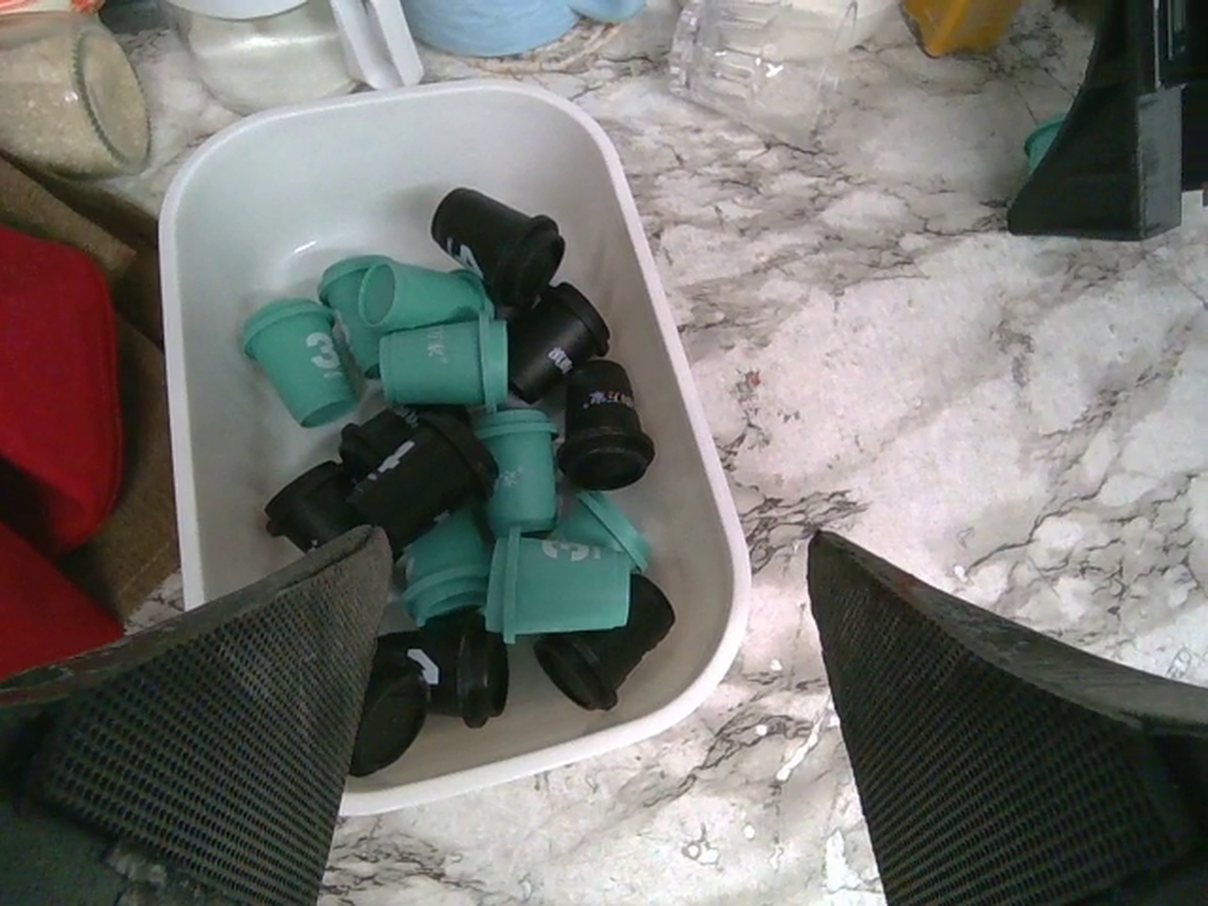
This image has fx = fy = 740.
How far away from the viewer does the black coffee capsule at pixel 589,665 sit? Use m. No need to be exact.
About 0.24 m from the camera.

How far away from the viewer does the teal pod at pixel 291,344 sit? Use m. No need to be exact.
About 0.27 m from the camera.

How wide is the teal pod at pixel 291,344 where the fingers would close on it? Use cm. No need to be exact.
Maybe 3 cm.

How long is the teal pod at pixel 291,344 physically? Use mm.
I'd guess 48 mm.

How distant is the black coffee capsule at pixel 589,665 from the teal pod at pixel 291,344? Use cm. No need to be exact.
Roughly 16 cm in a straight line.

